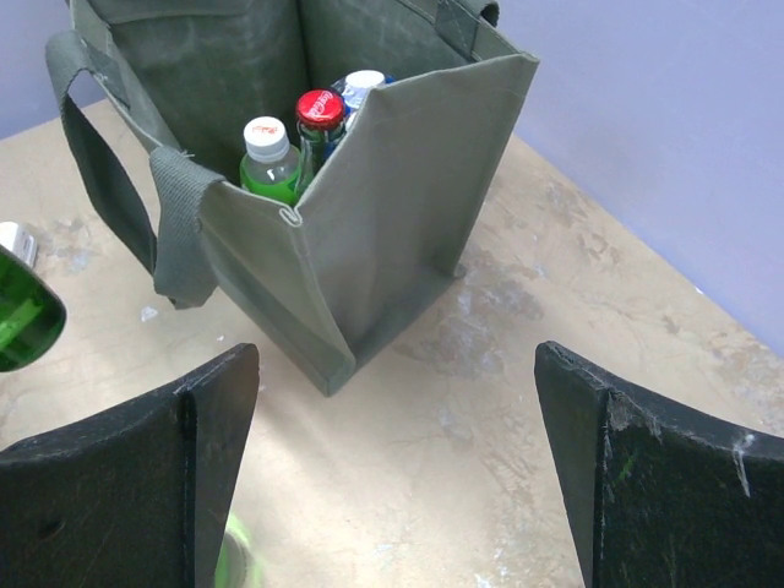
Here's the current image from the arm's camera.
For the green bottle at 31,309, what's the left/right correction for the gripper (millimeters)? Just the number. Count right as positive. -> -222
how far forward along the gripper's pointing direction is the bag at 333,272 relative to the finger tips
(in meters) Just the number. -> 0.135
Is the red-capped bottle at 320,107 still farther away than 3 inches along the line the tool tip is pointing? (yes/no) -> yes
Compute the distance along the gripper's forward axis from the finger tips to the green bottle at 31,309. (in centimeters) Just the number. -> 9.5
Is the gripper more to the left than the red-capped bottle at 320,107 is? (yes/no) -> no
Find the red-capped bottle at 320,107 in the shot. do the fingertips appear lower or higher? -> lower
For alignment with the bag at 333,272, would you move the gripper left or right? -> left
